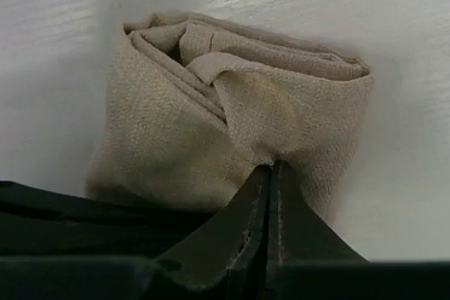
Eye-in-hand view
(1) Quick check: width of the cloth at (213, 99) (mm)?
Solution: Around 81 mm across.
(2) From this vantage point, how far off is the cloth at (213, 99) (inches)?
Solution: 5.8 in.
